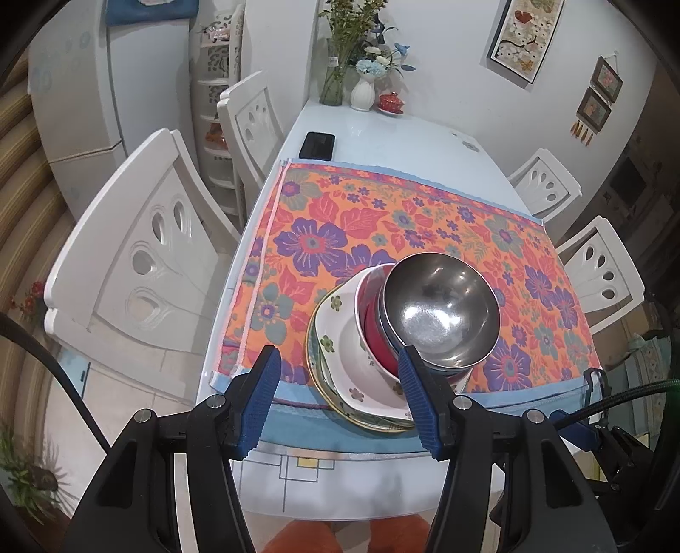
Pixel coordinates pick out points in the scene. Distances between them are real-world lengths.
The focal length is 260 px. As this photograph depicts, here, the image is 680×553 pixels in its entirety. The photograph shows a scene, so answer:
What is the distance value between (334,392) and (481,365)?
0.228 meters

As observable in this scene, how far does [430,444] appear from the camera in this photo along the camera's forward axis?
0.069 metres

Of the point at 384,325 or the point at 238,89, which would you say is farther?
the point at 238,89

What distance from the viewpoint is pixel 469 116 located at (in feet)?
2.976

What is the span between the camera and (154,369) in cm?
27.1

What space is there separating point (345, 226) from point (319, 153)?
26.5 centimetres

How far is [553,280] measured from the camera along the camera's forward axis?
0.472m

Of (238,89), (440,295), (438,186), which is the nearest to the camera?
(440,295)

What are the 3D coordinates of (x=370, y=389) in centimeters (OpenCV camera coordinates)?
(3.5, 11.0, 25.7)

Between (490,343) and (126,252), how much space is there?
1.337 feet

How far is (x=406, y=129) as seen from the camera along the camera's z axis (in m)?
0.819

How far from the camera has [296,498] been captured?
212mm

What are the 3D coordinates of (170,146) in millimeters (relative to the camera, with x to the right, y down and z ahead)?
(-265, -218, 310)

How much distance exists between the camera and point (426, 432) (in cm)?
7.5

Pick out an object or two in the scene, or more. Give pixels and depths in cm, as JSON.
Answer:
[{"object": "floral cloth", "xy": [383, 221], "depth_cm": 45.7}, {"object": "white worktop", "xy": [383, 136], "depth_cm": 72.6}, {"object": "red bowl", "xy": [376, 336], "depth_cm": 21.4}, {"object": "gold-rimmed plate", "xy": [317, 374], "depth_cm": 25.4}, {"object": "white flowered plate", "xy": [344, 353], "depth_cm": 27.2}, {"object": "steel bowl", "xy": [442, 315], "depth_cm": 24.3}]

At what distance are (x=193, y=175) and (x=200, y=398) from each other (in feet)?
1.212

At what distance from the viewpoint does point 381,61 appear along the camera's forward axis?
2.245 ft

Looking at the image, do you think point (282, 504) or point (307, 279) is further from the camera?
point (307, 279)
